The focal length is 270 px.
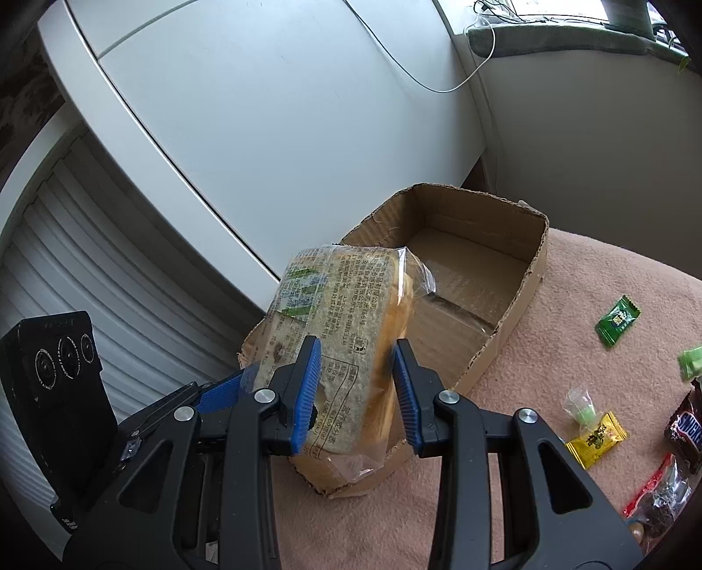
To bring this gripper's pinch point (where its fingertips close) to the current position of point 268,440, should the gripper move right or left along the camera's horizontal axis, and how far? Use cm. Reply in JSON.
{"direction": "left", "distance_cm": 2.5}

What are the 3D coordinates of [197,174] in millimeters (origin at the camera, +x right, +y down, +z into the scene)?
(-149, -99, 215)

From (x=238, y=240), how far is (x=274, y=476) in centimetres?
23.8

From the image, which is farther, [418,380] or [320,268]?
[320,268]

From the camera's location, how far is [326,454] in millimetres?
104

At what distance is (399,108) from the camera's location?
365 millimetres

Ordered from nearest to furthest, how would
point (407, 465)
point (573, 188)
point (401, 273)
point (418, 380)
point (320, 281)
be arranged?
point (418, 380) < point (401, 273) < point (320, 281) < point (407, 465) < point (573, 188)

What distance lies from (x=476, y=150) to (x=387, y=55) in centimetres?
35.6

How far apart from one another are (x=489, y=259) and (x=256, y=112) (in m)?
0.283

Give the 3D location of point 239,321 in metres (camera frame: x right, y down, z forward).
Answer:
(-0.193, 0.075, 0.429)

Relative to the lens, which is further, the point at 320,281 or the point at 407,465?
the point at 407,465

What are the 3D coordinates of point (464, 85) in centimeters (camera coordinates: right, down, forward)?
(25.9, -44.5, 47.0)

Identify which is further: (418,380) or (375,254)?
(375,254)

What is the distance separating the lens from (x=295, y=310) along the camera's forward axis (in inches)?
5.47

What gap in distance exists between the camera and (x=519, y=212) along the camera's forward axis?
190 millimetres

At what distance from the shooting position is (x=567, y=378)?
143 millimetres

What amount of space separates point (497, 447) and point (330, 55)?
398mm

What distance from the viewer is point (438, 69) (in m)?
0.399

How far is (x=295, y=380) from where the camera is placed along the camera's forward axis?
0.088 m

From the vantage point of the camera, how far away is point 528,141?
0.497m

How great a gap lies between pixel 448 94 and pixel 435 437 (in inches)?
23.10

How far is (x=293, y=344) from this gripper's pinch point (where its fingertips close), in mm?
31

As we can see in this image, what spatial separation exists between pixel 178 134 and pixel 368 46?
0.295 meters

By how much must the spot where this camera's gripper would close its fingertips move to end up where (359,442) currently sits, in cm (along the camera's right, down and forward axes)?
(0.2, 3.8, -2.3)

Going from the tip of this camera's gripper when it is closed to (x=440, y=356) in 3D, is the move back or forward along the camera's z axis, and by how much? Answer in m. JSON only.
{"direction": "forward", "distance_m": 0.078}

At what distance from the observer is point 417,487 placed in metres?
0.147

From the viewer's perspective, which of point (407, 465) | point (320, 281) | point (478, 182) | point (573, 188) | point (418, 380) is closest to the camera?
point (418, 380)
